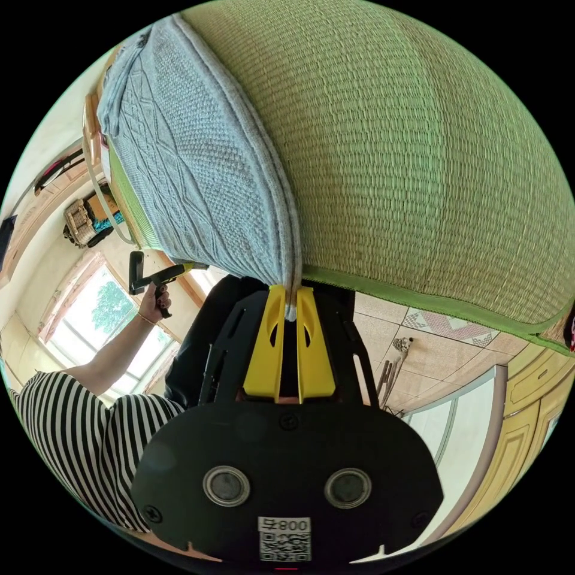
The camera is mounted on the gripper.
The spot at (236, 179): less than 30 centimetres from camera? yes
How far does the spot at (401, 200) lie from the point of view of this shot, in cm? approximately 9.3 centimetres
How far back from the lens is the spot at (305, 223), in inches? approximately 6.1 inches
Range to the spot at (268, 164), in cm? approximately 11.7 centimetres
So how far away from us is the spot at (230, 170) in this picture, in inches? approximately 5.6 inches
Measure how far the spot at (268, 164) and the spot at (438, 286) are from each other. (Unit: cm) approximately 17.6 centimetres
